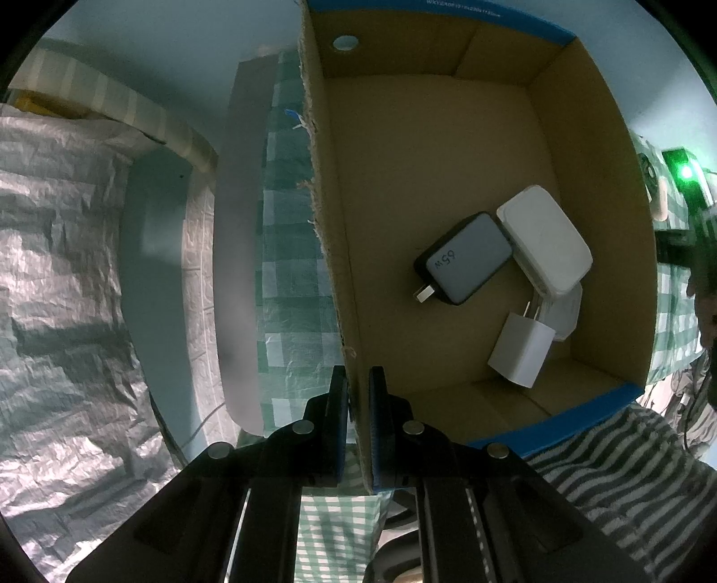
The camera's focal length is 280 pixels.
distance from camera to pixel (200, 192) = 517 millimetres
pixel (537, 486) depth estimate = 48 millimetres
pixel (207, 229) depth (from camera) = 586 millimetres
true distance pixel (308, 308) to pixel (252, 337) = 57 millimetres
pixel (458, 383) or pixel (306, 438) in front = pixel (306, 438)
pixel (252, 337) range from camera = 226 millimetres
measured depth of pixel (308, 308) = 222 millimetres
point-to-point distance pixel (207, 229)–pixel (537, 486) = 712 millimetres
